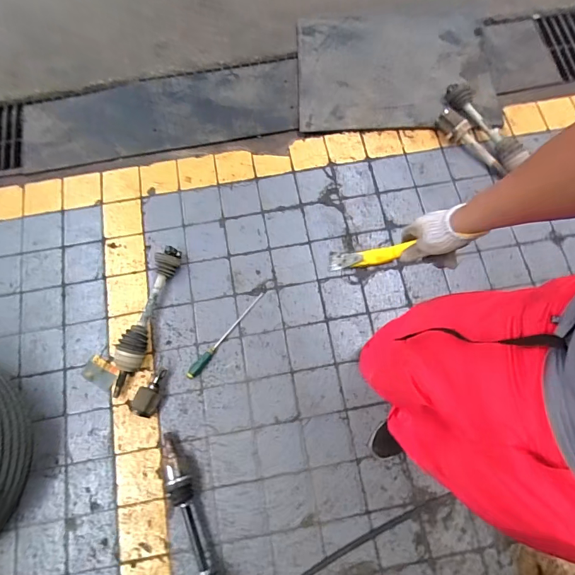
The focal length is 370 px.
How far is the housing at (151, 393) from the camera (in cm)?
122.8
